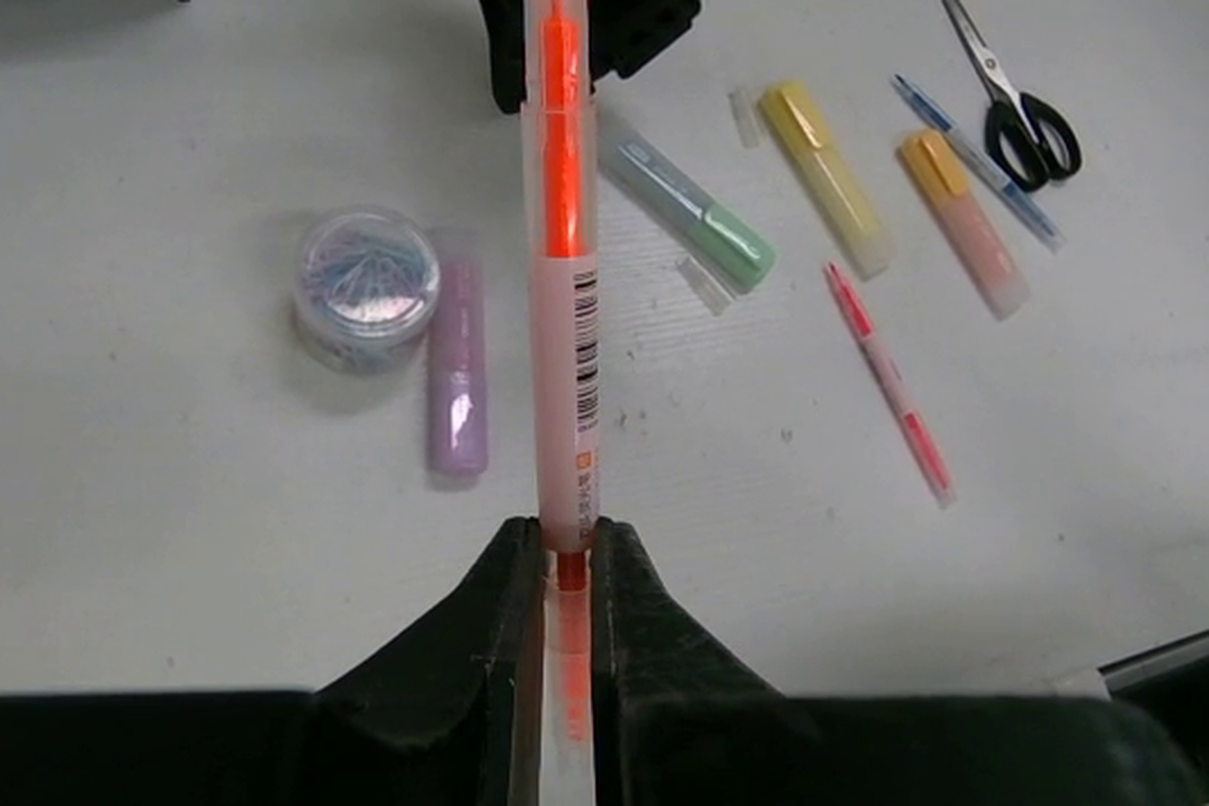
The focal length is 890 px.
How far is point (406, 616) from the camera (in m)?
0.383
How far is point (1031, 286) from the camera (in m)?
0.530
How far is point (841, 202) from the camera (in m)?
0.487
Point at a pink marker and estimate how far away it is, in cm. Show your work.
Location: (933, 467)
Endpoints: (833, 265), (950, 500)
Size in the image = sqrt((950 - 833)^2 + (500 - 265)^2) = 263 px
Physical size: about 14.3 cm
Distance = focal length * physical size / size in the image = 890 * 14.3 / 263 = 48.4 cm
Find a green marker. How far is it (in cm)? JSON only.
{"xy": [662, 189], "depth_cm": 45.4}
